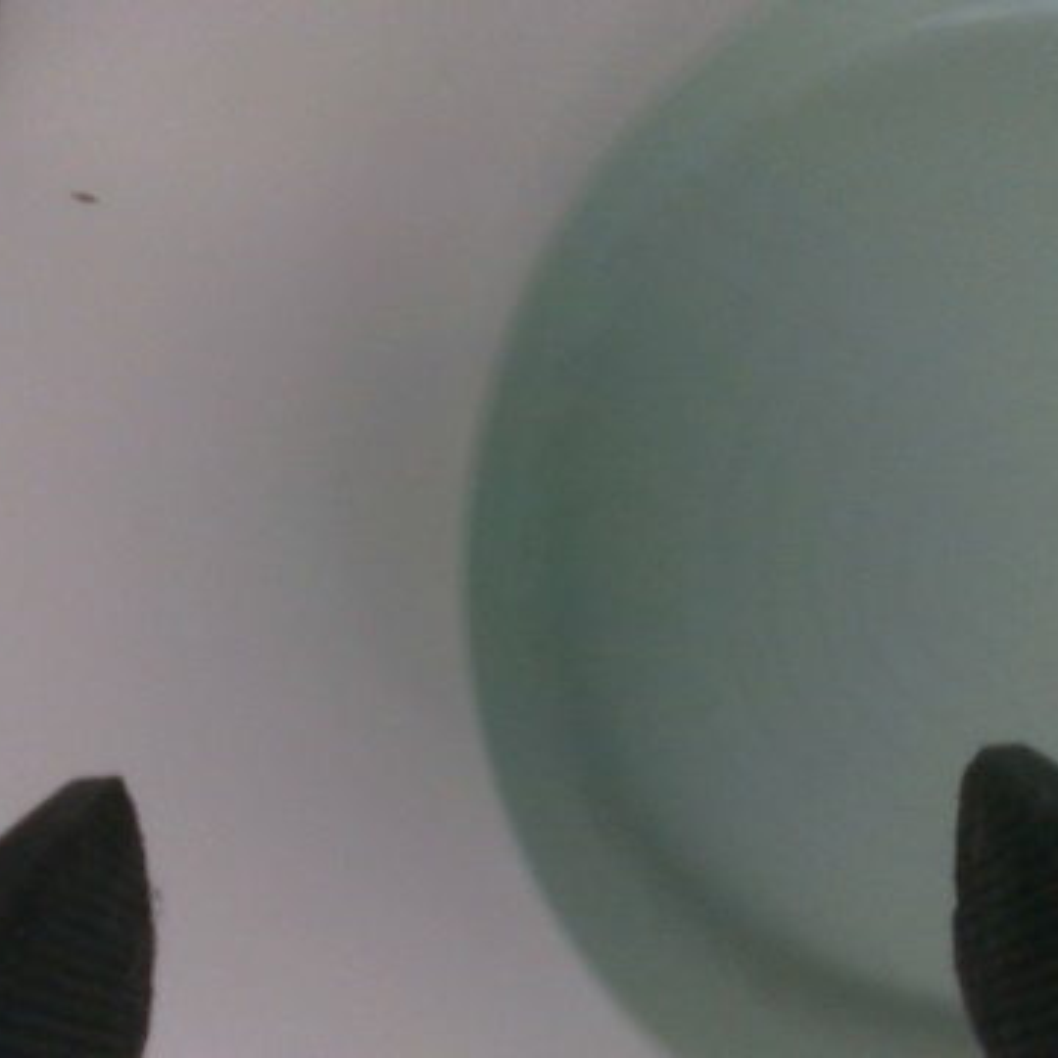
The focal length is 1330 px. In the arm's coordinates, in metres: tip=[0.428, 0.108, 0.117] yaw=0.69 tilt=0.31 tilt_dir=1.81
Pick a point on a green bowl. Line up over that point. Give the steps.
Green bowl: at (988, 442)
Where the gripper would land: (469, 686)
Offset right in the picture ≈ 0.083 m
Offset up in the picture ≈ 0.035 m
Picture right, in the arm's axes = (cos(yaw), sin(yaw)) = (cos(0.69), sin(0.69)) = (0.771, 0.637)
Picture up, in the arm's axes = (-sin(yaw), cos(yaw)) = (-0.637, 0.771)
Move = offset right × picture right + offset up × picture up = 0.083 × (0.771, 0.637) + 0.035 × (-0.637, 0.771) = (0.042, 0.080) m
New position = tip + move = (0.428, 0.108) + (0.042, 0.080) = (0.470, 0.188) m
Length of the move = √(0.042² + 0.080²) = 0.090 m
Already lined up (within 0.02 m)? 0.090 ≥ 0.02, so no
